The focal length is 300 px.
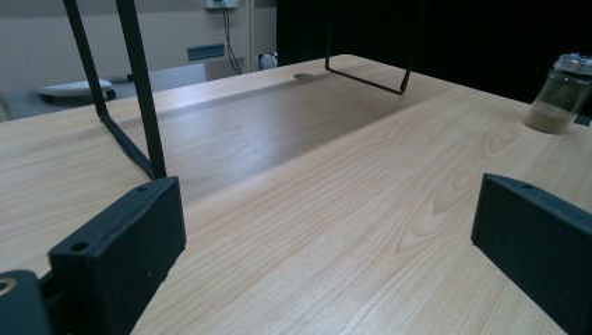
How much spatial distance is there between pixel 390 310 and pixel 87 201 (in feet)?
1.047

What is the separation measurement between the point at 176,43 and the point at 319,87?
1.266 m

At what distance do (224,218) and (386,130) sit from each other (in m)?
0.321

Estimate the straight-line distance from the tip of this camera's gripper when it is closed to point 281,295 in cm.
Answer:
16.0

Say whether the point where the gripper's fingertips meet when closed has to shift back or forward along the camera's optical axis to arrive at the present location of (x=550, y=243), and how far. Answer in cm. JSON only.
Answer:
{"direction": "back", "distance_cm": 4.4}

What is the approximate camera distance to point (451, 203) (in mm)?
353

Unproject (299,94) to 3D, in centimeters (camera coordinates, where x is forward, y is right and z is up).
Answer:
(64.1, 0.7, 15.6)

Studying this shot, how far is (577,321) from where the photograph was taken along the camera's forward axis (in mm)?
66

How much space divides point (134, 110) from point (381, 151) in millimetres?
424

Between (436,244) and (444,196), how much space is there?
0.090m

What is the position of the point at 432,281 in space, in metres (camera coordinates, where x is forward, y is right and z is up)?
(0.260, 0.117, -0.097)

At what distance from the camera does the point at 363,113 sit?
1.868 ft

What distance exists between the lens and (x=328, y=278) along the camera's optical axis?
0.844 ft

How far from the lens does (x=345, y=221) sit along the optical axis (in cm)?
31.9

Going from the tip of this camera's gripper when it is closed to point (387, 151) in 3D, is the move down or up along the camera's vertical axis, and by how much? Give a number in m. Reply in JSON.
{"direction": "up", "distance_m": 0.032}

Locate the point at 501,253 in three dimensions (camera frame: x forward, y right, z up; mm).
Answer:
(85, 58, -24)

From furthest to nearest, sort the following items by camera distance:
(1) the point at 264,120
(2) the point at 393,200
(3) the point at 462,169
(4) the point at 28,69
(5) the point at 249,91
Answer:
(4) the point at 28,69 > (5) the point at 249,91 > (1) the point at 264,120 > (3) the point at 462,169 > (2) the point at 393,200

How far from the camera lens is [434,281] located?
26.0 cm

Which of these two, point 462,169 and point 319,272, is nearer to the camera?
point 319,272

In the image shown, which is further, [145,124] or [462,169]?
[462,169]

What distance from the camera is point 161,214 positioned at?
3.08 inches

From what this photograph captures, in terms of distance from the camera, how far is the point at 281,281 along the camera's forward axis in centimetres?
25.2

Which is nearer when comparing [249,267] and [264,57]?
[249,267]

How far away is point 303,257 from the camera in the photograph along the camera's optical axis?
0.903ft

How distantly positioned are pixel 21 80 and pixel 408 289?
1.699m

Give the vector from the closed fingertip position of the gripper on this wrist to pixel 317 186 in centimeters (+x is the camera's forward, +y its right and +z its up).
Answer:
(25.6, 1.6, -1.4)

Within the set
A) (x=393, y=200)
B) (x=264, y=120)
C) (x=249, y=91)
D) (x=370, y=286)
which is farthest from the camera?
(x=249, y=91)
